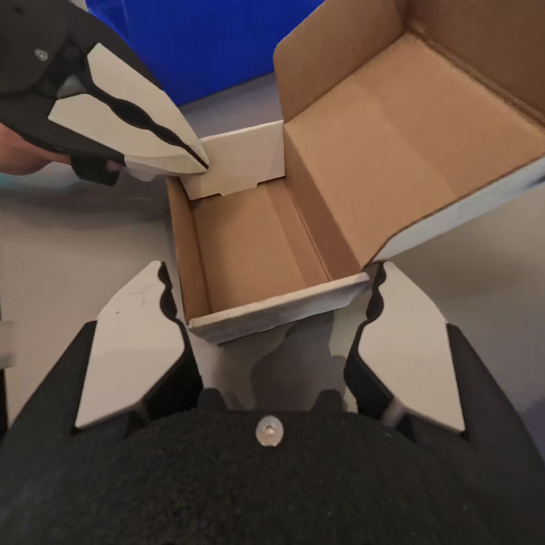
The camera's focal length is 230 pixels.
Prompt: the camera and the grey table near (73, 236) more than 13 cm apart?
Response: Yes

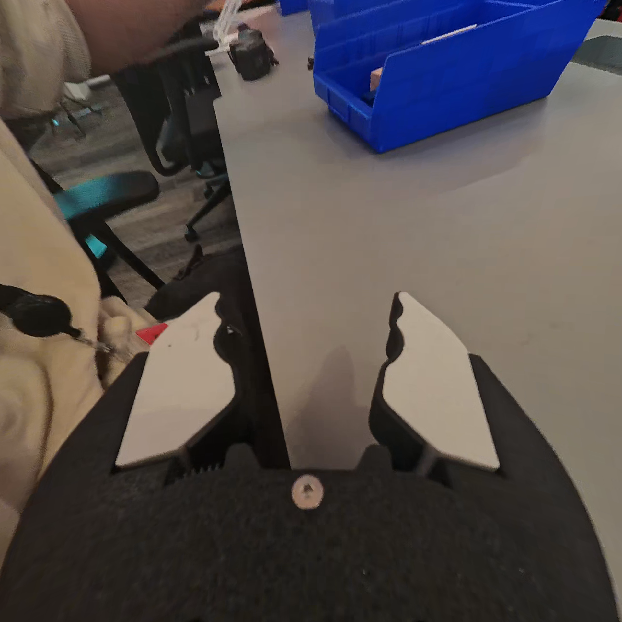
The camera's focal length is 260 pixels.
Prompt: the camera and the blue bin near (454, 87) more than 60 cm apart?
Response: No

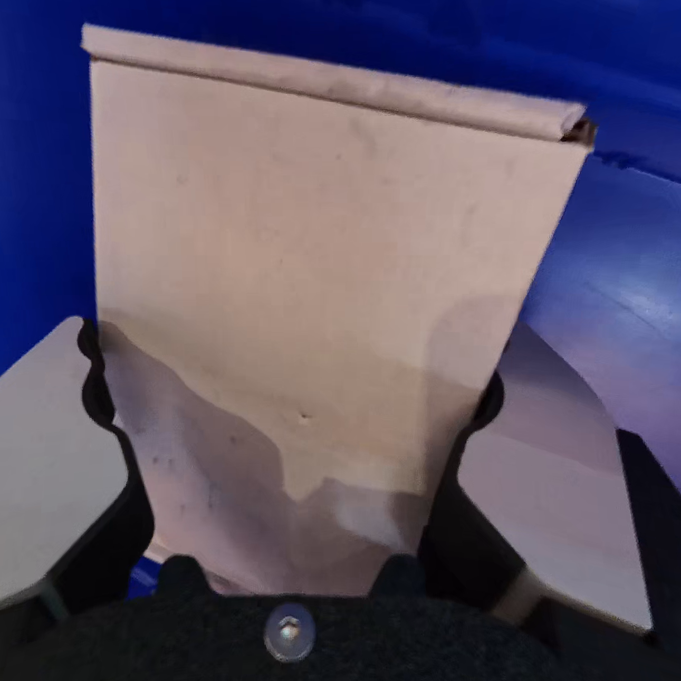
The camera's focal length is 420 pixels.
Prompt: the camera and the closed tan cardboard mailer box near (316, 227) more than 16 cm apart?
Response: No

